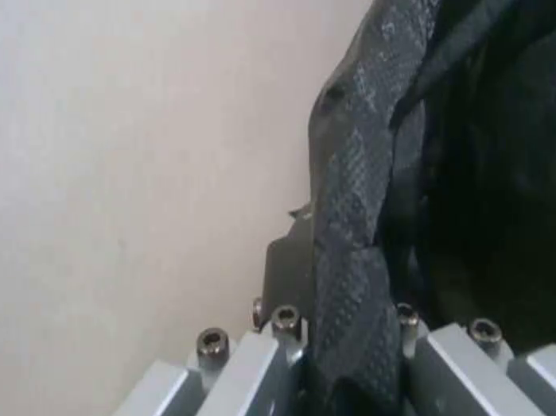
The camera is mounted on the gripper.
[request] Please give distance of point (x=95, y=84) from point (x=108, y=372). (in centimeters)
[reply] 20.9 centimeters
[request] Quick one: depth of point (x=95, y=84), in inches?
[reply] 12.1 inches
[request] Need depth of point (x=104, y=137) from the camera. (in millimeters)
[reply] 320 millimeters
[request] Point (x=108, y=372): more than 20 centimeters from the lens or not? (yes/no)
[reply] yes
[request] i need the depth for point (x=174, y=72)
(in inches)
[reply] 12.1 inches
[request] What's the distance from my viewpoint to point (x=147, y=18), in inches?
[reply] 11.6 inches
